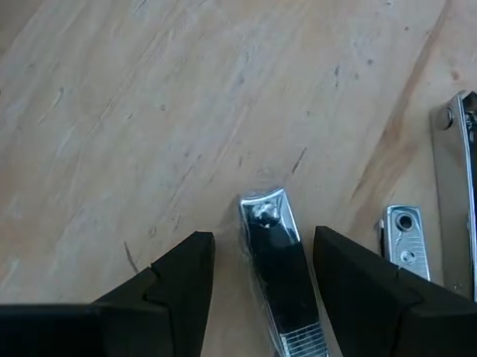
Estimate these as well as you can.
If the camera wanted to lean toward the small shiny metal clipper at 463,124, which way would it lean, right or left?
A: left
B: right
B
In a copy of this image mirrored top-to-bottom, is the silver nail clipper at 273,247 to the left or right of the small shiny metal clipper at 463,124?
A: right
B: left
B
